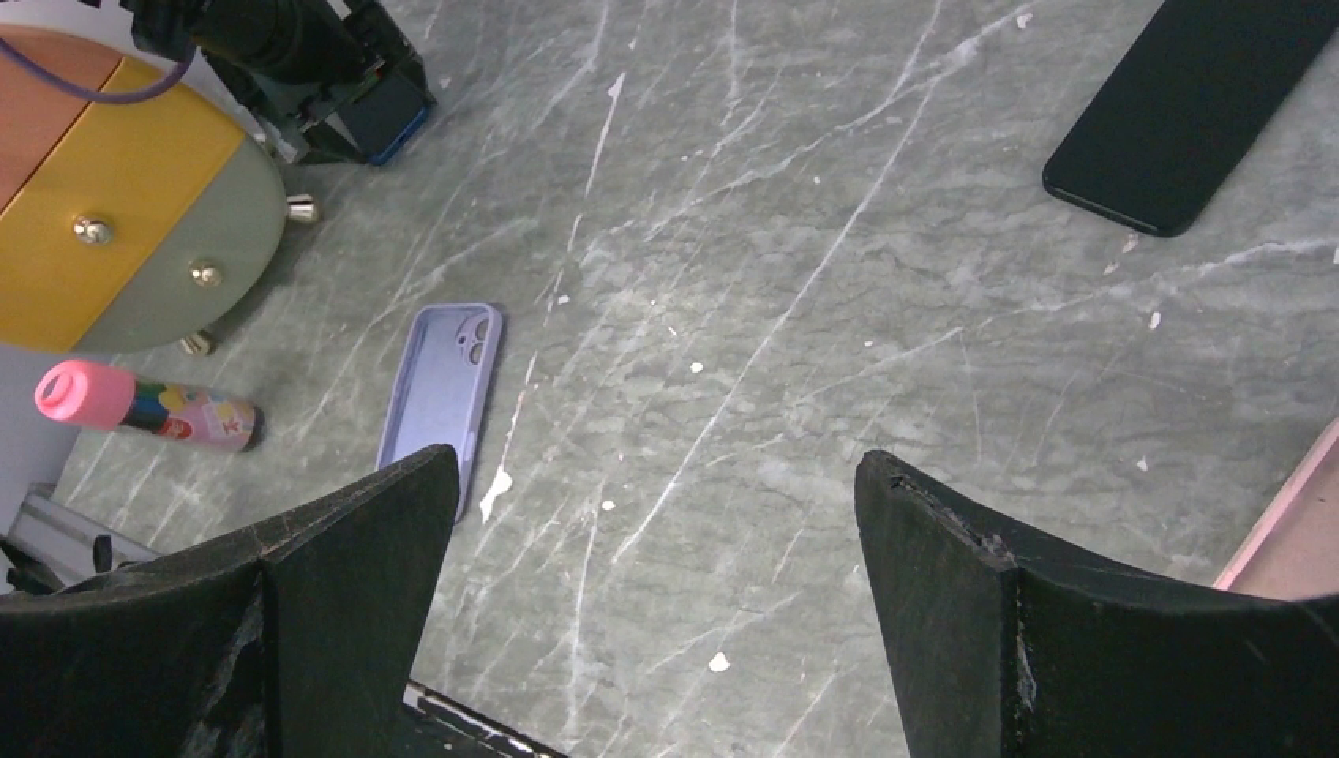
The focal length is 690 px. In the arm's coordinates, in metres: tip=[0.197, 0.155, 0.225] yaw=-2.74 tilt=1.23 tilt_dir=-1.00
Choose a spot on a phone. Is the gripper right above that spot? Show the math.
Phone: at (1219, 56)
Going straight down, the gripper lands at: (860, 543)
Offset right in the picture ~ 0.191 m
Offset up in the picture ~ 0.222 m
Picture right, in the arm's axes = (cos(yaw), sin(yaw)) = (cos(-2.74), sin(-2.74)) = (-0.920, -0.391)
Picture up, in the arm's axes = (-sin(yaw), cos(yaw)) = (0.391, -0.920)
Move = offset right * picture right + offset up * picture up = 0.191 * (-0.920, -0.391) + 0.222 * (0.391, -0.920) = (-0.089, -0.279) m
Target = tip + move = (0.197, 0.155) + (-0.089, -0.279) = (0.108, -0.124) m
Length of the move = sqrt((-0.089)**2 + (-0.279)**2) = 0.293 m
Lined up (within 0.02 m)? 0.293 >= 0.02, so no
